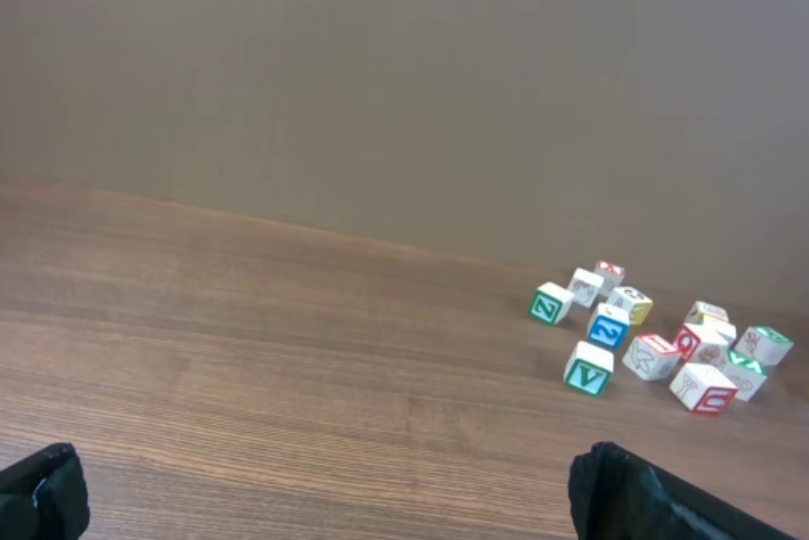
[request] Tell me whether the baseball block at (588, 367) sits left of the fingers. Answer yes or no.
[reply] no
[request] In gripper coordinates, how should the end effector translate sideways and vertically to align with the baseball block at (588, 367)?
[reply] 20.7 cm to the right, 17.4 cm down
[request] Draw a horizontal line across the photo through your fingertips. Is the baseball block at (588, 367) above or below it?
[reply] above
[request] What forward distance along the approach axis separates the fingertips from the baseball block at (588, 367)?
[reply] 28.4 cm
